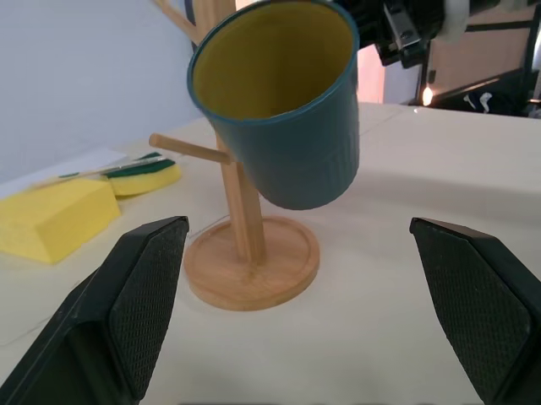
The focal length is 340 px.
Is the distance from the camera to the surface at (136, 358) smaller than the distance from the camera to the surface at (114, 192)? Yes
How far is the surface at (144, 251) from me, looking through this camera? ~7.2 cm
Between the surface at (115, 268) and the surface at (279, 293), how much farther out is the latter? ~20.2 cm
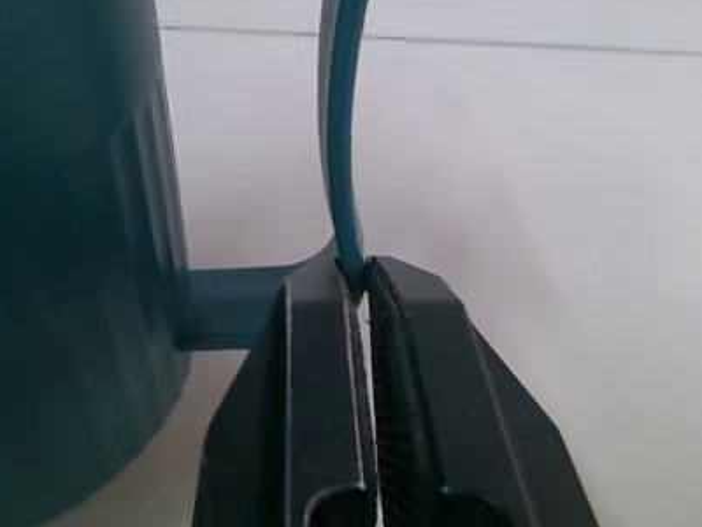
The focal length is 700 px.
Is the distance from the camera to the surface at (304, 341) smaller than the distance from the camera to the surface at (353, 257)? Yes
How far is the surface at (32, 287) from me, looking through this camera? ~7.6 cm
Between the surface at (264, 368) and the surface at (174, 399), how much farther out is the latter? ~3.7 cm
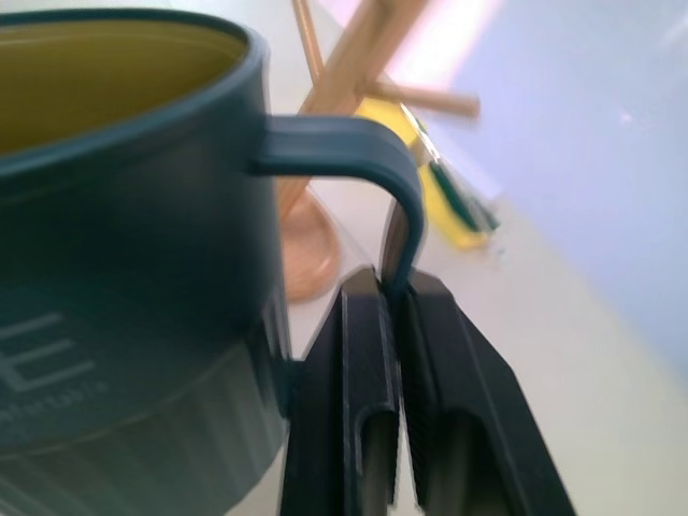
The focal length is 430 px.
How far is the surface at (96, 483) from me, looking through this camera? ~8.2 cm
